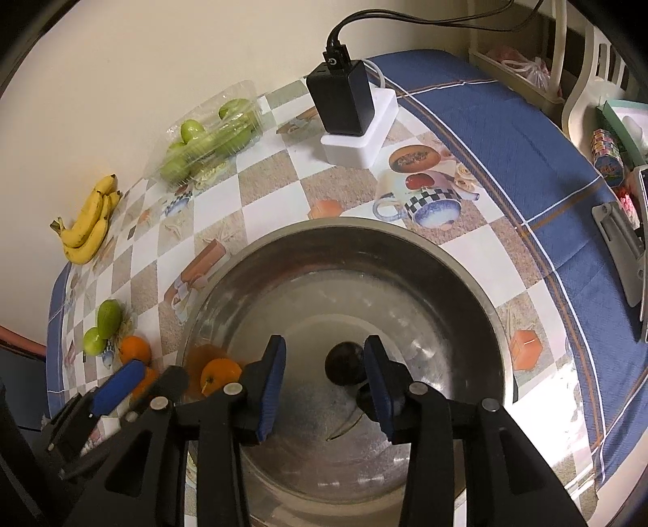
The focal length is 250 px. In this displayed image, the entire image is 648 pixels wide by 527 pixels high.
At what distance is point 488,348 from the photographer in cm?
11.6

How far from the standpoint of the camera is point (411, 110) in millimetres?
229

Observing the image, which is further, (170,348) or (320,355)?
(170,348)

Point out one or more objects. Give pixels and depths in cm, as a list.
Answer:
- dark fruit [345,363]: 14.1 cm

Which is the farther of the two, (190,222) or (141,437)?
(190,222)

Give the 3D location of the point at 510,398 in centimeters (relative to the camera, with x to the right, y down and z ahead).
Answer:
(10.4, 6.6, 9.6)

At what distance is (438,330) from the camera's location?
0.148m

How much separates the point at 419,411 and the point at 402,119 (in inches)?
10.98

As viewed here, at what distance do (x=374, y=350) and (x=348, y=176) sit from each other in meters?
0.172

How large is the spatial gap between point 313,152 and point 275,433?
0.265 metres

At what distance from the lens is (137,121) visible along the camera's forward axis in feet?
0.922

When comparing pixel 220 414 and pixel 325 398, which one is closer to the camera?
pixel 220 414

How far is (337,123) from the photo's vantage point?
0.608ft

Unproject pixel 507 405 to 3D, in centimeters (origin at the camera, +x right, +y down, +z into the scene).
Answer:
(10.2, 7.0, 9.5)

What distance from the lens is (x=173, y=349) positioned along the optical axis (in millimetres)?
208

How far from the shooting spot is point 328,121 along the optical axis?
0.186 meters

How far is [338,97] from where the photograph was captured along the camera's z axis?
6.12 inches

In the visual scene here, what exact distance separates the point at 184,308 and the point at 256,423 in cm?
19.4
